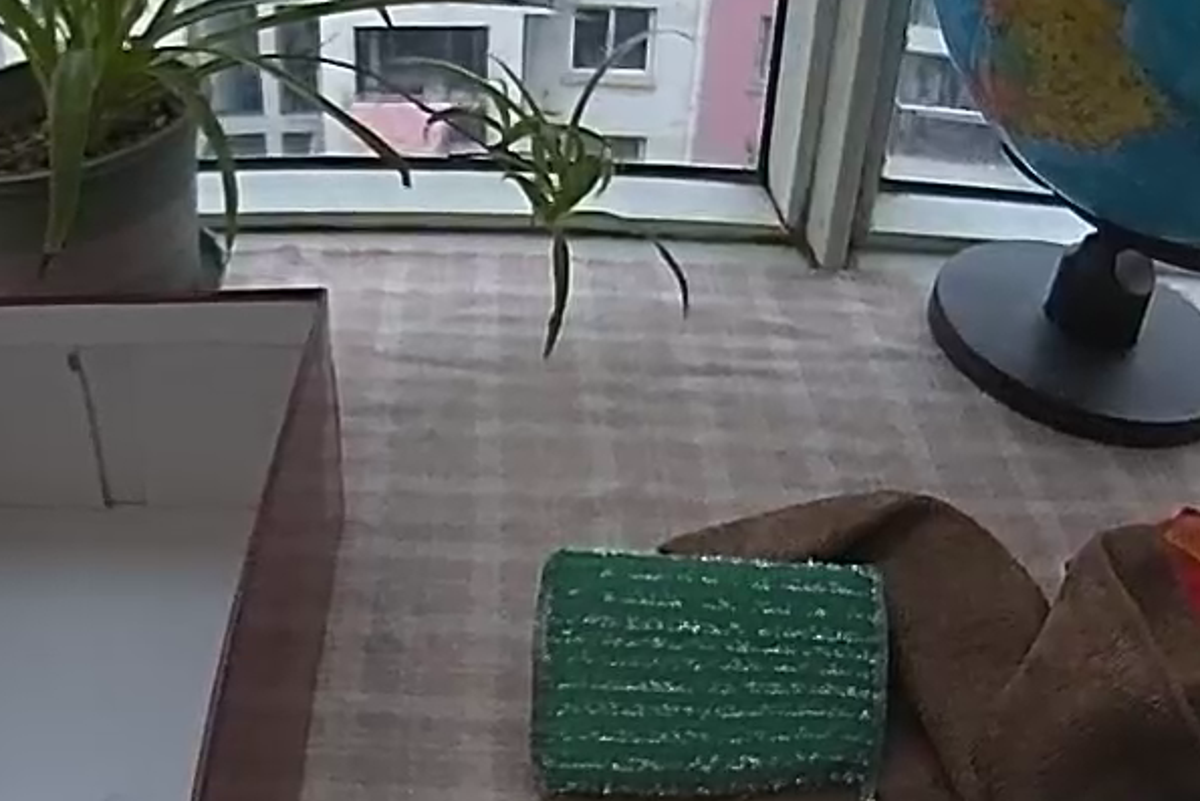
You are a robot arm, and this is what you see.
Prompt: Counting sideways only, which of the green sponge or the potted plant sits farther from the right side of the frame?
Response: the potted plant

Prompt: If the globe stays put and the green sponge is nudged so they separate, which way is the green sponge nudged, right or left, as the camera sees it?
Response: left

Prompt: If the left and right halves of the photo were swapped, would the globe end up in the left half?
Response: yes

